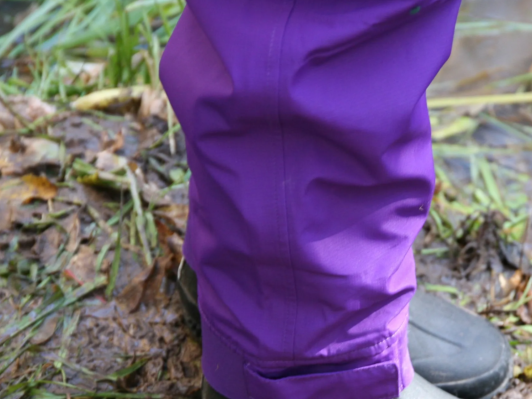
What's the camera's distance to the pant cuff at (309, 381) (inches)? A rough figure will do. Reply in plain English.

28 in.

